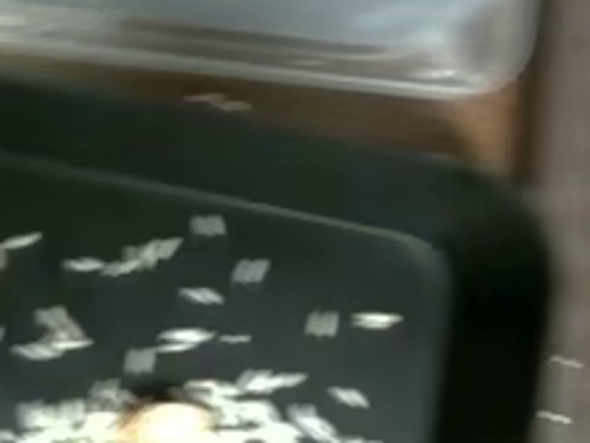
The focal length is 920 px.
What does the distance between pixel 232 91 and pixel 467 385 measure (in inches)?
3.97

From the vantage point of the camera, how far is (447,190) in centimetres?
24.2

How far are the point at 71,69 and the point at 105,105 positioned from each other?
0.118 feet

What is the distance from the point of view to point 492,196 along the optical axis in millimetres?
238

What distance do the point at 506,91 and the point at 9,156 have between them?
141 millimetres

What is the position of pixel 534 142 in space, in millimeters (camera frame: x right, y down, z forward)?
(64, -21, 282)

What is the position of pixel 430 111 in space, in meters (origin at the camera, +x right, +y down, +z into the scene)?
(0.036, -0.030, 0.275)

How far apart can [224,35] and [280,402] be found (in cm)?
10.1

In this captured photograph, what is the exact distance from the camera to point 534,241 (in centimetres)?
23.7

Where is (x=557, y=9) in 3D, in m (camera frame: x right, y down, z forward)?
(0.071, -0.059, 0.290)

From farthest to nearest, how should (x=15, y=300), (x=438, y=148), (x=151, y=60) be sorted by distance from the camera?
(x=438, y=148)
(x=151, y=60)
(x=15, y=300)

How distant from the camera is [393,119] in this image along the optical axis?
27.2 cm

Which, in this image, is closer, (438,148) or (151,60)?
(151,60)

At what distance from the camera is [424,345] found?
26.3 cm

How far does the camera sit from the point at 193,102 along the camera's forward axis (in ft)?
0.846

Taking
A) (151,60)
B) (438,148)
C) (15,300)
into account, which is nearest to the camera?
(15,300)

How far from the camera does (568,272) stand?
0.911 ft

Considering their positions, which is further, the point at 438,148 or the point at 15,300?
the point at 438,148

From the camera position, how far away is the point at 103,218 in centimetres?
24.3

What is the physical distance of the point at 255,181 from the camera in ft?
0.809

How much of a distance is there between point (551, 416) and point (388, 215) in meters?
0.072

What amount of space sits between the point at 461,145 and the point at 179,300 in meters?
0.091
